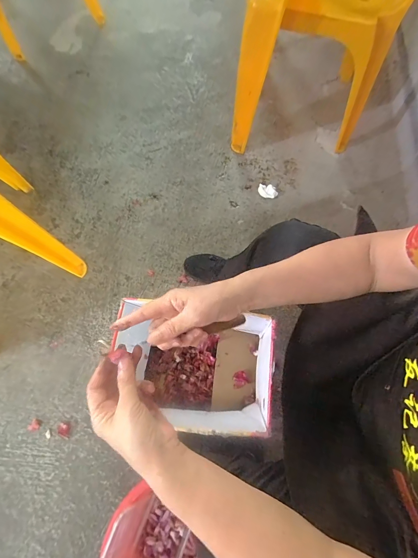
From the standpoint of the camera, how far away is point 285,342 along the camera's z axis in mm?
829

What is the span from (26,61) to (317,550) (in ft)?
5.744

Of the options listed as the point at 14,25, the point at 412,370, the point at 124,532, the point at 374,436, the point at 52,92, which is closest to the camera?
the point at 412,370

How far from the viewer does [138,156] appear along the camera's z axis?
1019 mm

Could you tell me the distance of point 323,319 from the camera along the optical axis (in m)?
0.456

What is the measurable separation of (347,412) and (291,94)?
123.7 centimetres

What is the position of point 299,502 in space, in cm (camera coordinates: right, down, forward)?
(12.2, 29.9, 37.9)

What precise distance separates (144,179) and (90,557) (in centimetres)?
107.9

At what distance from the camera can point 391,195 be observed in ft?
3.165

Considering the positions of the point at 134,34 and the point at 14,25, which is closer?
the point at 134,34

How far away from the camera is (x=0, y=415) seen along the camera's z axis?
77.9 centimetres

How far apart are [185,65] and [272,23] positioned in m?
0.596

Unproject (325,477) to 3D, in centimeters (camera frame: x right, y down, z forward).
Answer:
(16.3, 27.8, 39.7)

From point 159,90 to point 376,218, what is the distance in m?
0.976

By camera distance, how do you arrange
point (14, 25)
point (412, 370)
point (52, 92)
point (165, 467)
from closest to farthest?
point (165, 467) < point (412, 370) < point (52, 92) < point (14, 25)

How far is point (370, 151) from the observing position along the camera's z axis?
1.002m

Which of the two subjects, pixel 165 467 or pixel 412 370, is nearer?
pixel 165 467

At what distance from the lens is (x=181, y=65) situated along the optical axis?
3.923ft

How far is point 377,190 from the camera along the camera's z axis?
0.987 metres

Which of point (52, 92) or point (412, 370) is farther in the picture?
point (52, 92)

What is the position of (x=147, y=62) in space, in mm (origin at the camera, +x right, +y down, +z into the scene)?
(-252, -887, 1162)

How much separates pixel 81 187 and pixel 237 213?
1.854ft

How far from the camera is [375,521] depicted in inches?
14.20
